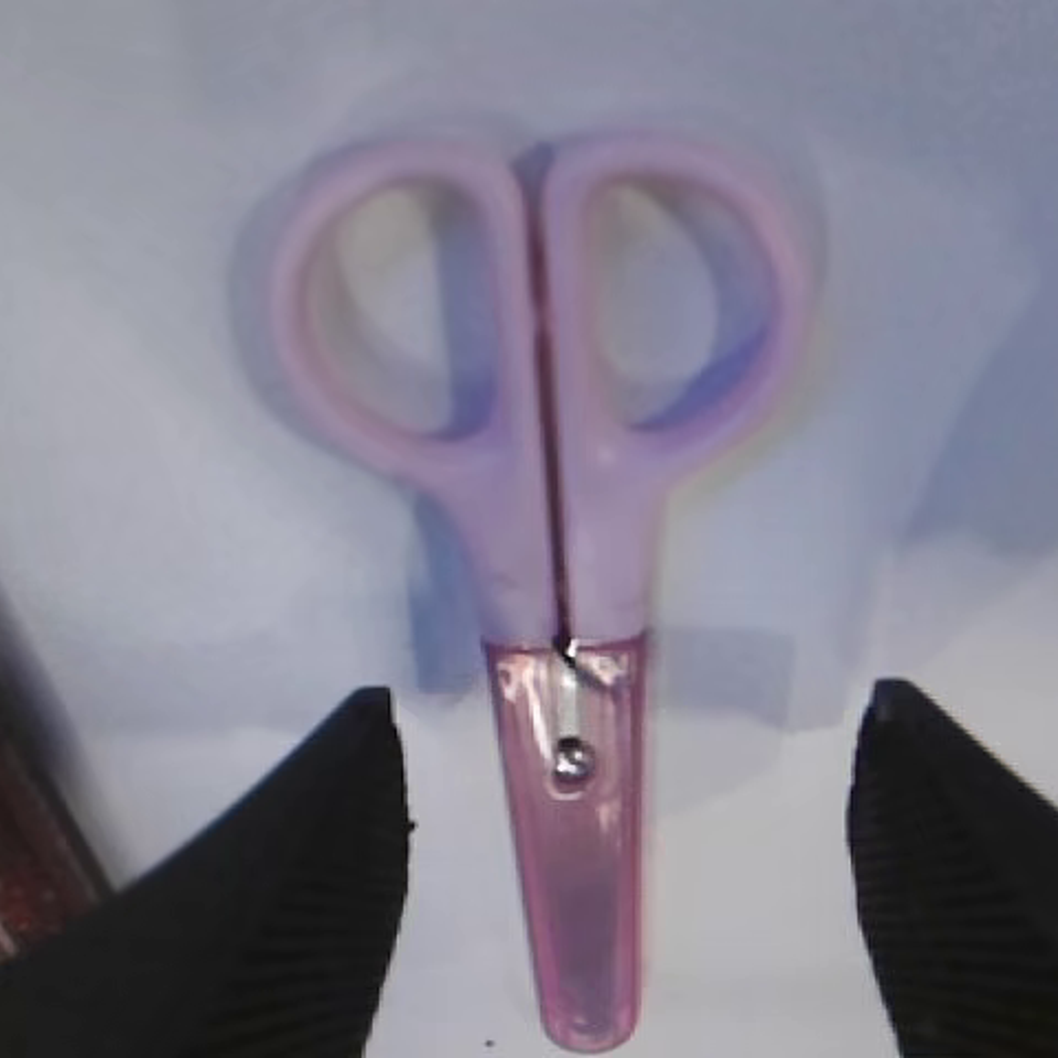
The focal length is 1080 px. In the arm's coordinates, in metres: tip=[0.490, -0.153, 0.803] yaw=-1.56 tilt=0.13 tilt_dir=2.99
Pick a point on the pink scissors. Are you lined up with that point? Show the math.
Pink scissors: pixel (560, 664)
Where the gripper would land: (624, 680)
Error right in the image ≈ -0.007 m
Error up in the image ≈ 0.002 m
Image right, in the arm's axes = (cos(yaw), sin(yaw)) = (cos(-1.56), sin(-1.56)) = (0.011, -1.000)
Image up, in the arm's axes = (-sin(yaw), cos(yaw)) = (1.000, 0.011)
Move = error right × image right + error up × image up = -0.007 × (0.011, -1.000) + 0.002 × (1.000, 0.011) = (0.002, 0.007) m
New position = tip + move = (0.490, -0.153) + (0.002, 0.007) = (0.492, -0.146) m
Length of the move = √(0.002² + 0.007²) = 0.007 m
Lined up (within 0.02 m)? 0.007 < 0.02, so yes
